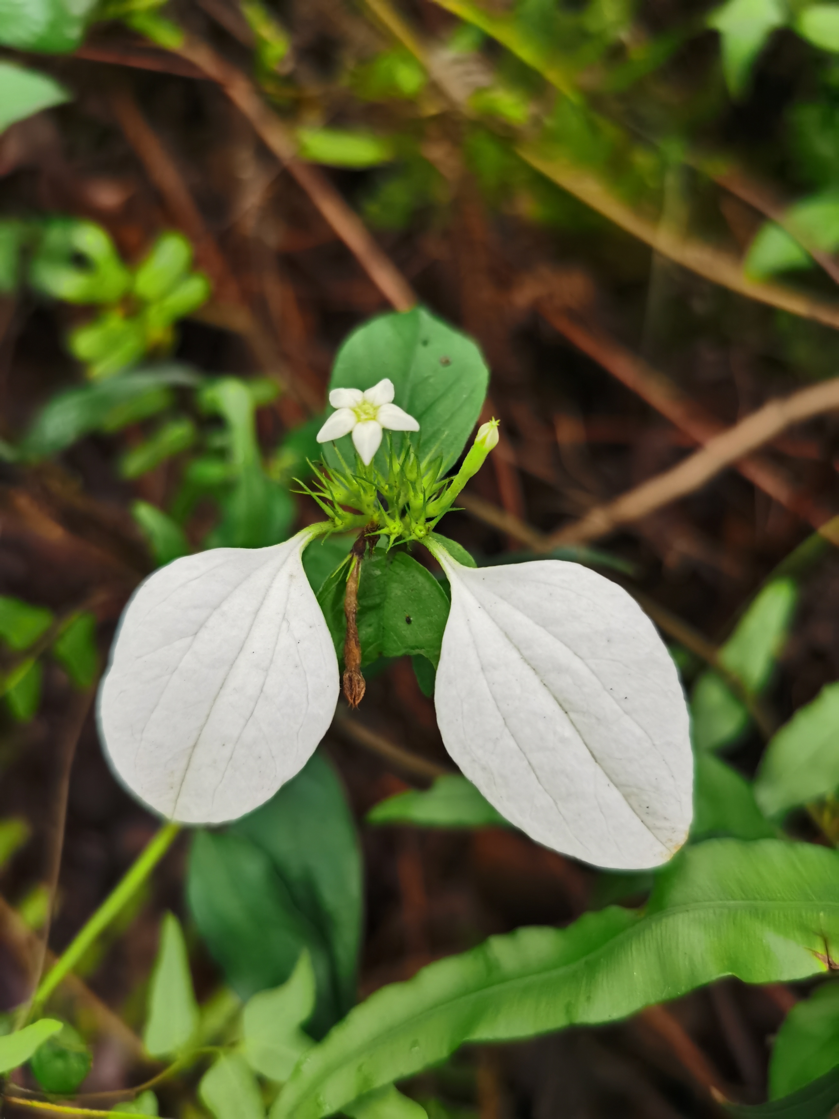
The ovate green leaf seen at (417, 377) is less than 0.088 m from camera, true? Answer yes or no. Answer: No.
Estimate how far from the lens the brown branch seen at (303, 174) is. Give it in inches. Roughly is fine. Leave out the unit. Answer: 13
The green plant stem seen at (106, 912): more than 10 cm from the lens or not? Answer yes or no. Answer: Yes.
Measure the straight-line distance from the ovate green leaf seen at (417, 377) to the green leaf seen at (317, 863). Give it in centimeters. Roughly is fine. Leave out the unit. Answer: 10
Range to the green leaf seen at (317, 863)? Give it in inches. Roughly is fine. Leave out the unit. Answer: 9
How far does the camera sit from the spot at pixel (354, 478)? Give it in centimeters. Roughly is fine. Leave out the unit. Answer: 18
